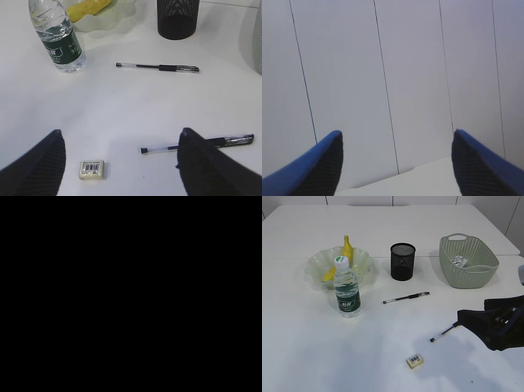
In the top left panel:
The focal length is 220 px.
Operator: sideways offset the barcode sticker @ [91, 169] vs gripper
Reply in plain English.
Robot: Estimate: 3.6 centimetres to the left.
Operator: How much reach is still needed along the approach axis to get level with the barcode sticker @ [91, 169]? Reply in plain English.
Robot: Around 11.9 centimetres to go.
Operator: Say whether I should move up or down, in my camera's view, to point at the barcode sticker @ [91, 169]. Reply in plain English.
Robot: I'd say down.
